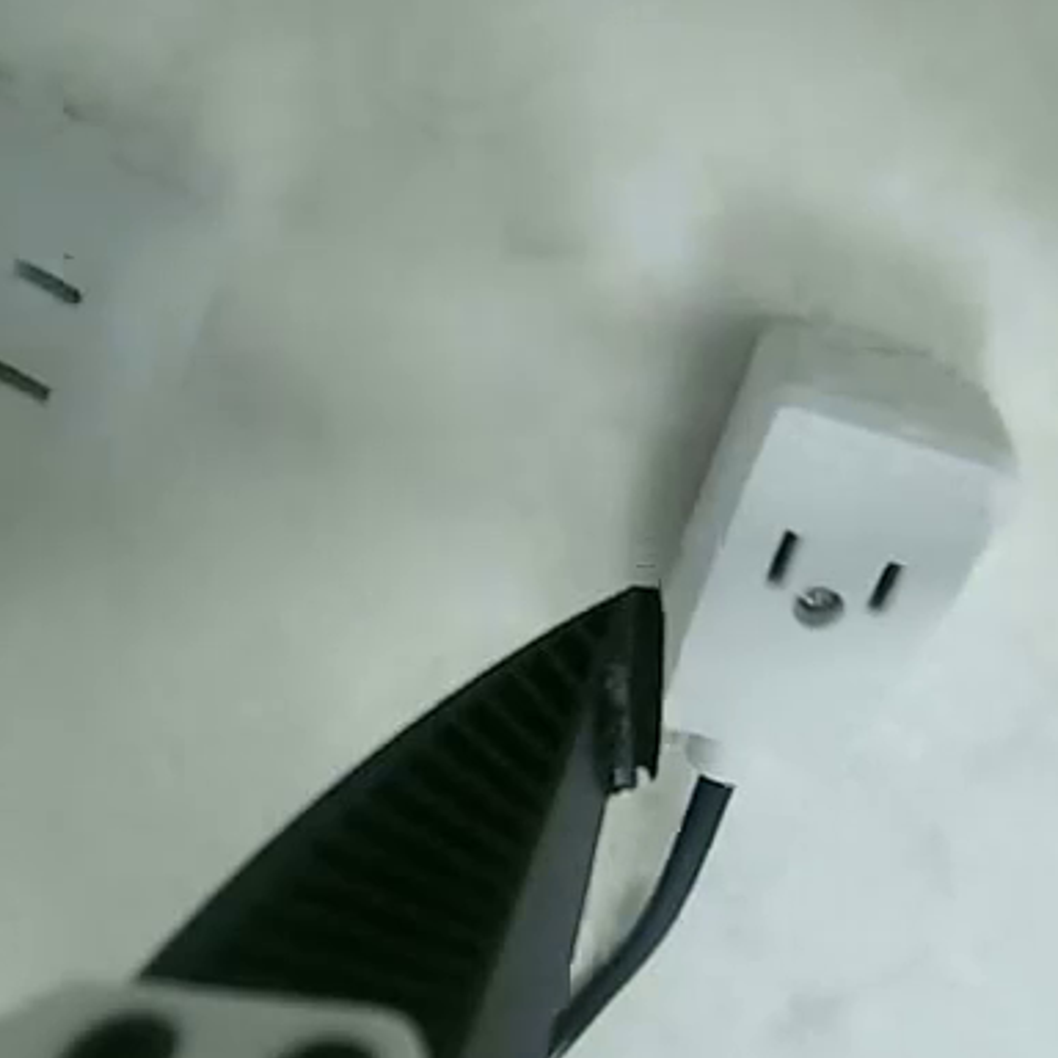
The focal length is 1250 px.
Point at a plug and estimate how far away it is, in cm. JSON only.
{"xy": [855, 486], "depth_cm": 14.9}
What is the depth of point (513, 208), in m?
0.155
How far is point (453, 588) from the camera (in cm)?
17.8
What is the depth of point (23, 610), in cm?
18.2
